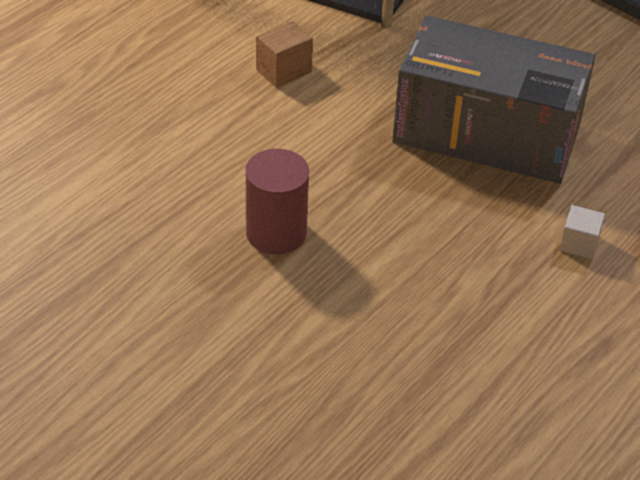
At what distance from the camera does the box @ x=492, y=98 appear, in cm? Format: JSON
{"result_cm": 97.4}
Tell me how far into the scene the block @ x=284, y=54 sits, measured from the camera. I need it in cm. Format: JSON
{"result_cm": 105.5}
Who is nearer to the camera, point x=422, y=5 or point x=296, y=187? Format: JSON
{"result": "point x=296, y=187"}
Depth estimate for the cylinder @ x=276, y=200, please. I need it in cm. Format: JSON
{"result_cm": 91.2}
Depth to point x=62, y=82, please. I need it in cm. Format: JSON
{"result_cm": 107.0}
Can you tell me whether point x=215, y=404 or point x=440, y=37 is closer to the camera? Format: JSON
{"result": "point x=215, y=404"}
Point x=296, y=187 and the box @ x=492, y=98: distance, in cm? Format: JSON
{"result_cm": 16.4}
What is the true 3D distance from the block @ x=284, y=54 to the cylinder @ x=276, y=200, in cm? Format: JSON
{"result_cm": 18.3}
